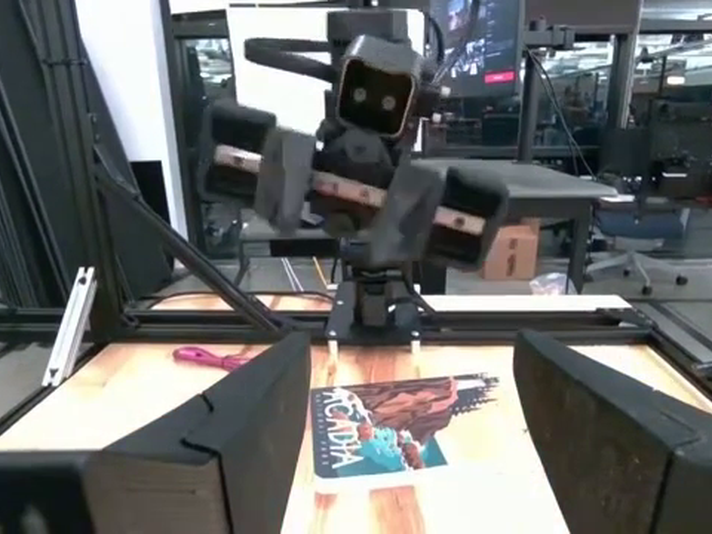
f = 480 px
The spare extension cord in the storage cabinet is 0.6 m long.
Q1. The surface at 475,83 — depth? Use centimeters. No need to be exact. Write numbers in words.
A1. one hundred three centimetres

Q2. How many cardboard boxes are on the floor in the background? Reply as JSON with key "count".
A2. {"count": 1}

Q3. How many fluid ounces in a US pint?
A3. There are 16 US fluid ounces in a US pint.

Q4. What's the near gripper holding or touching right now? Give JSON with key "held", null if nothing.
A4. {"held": null}

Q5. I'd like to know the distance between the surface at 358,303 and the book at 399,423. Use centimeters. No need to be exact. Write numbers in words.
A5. twenty-two centimetres

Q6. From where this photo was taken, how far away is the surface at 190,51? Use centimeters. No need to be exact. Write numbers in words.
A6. three hundred thirty-seven centimetres

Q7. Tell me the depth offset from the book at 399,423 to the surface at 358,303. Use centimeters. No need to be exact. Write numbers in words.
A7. nineteen centimetres

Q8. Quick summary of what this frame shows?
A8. A gripper's two dark jaws reach over a light wooden table with an illustrated Acadia print on it, with a black robot mechanism facing the camera and an office or lab space behind.

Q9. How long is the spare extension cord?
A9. The spare extension cord is 0.6 m long.

